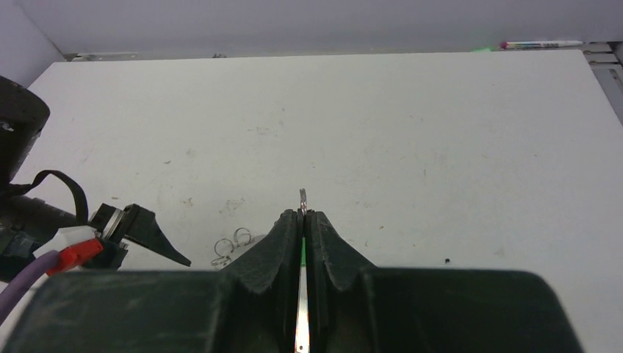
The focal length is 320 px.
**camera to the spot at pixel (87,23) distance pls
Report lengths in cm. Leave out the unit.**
72

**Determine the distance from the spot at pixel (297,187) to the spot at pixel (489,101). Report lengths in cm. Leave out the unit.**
33

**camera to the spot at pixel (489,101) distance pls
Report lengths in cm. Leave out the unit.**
49

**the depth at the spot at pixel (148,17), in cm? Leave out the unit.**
68

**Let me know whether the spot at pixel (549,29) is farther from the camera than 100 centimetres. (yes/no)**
No

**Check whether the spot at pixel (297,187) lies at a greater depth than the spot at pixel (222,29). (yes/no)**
No

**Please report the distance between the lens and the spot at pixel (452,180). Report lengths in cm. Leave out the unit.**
42

